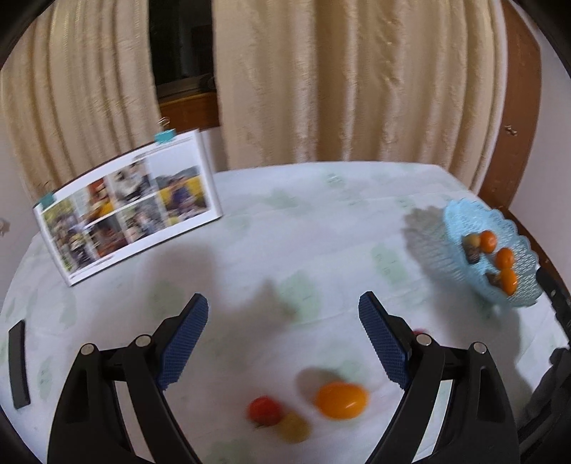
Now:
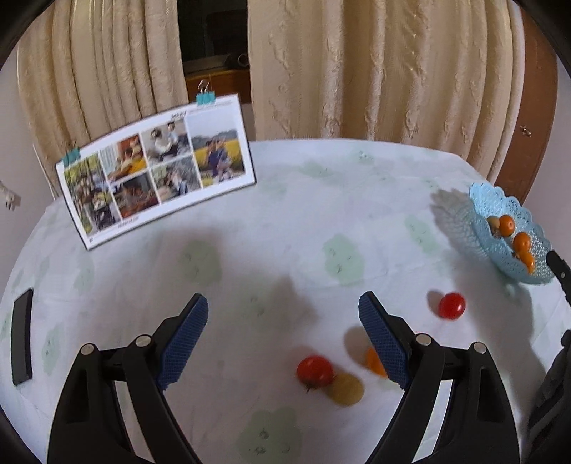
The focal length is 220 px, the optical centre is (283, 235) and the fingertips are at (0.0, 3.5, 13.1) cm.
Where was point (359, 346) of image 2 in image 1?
[311, 386]
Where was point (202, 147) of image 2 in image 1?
[166, 186]
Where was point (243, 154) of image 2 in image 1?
[206, 190]
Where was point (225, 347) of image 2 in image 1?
[188, 384]
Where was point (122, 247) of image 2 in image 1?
[99, 285]
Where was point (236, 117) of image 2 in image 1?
[196, 153]
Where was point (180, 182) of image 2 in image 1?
[147, 222]
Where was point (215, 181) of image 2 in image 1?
[181, 219]
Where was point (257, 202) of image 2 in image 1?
[221, 238]
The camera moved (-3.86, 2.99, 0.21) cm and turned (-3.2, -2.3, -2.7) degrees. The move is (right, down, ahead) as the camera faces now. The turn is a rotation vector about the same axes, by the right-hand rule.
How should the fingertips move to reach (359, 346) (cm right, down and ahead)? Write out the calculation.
Same point in image 1: (311, 386)
Lens distortion: too large to triangulate
Estimated depth ≈ 16.1 cm
Right of the camera ≈ 6.5 cm
Down from the camera ≈ 9.3 cm
Offset = (right, down, depth) − fingertips = (6.5, 9.3, 16.1) − (0.0, 3.5, 13.1) = (6.5, 5.8, 3.0) cm
If I closed now, would that point be between the fingertips? no
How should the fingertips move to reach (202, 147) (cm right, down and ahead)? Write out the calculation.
Same point in image 1: (166, 186)
Lens distortion: too large to triangulate
Estimated depth ≈ 27.2 cm
Right of the camera ≈ -11.1 cm
Down from the camera ≈ -12.2 cm
Offset = (right, down, depth) − fingertips = (-11.1, -12.2, 27.2) − (0.0, 3.5, 13.1) = (-11.1, -15.7, 14.1) cm
If I closed now, would that point be between the fingertips? no
